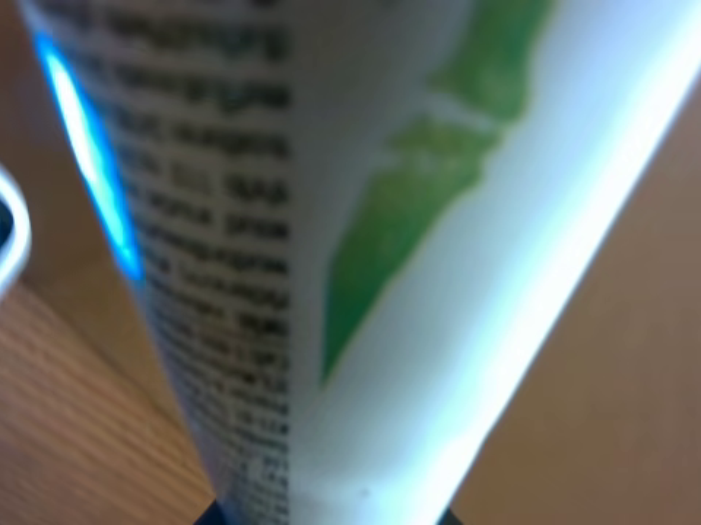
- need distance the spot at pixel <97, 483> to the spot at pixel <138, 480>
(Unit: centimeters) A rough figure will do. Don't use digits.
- Twenty-four centimetres.
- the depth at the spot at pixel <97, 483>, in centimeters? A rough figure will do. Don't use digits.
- Eight centimetres.
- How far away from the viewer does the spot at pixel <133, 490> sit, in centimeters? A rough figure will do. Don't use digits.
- Twenty-eight centimetres.
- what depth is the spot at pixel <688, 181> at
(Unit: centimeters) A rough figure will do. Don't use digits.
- Twenty-one centimetres.
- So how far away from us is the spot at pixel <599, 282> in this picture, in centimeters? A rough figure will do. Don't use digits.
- Twenty-five centimetres.
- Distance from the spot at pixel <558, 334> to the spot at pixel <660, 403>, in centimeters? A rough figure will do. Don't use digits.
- Ten centimetres.
